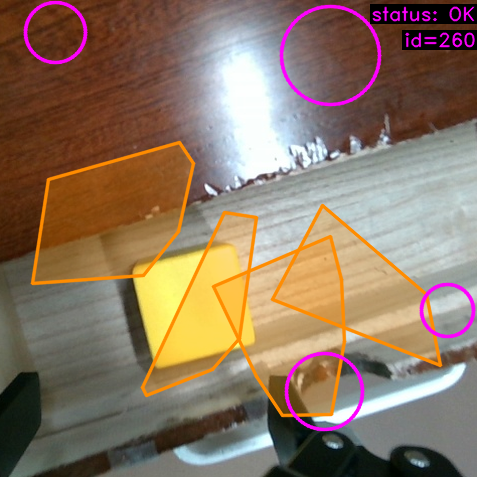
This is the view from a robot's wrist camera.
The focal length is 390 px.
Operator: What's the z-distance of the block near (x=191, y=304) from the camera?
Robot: 181 mm
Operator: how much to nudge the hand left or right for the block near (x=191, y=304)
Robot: 15 mm right
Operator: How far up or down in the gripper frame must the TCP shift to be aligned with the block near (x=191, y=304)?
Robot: 29 mm up
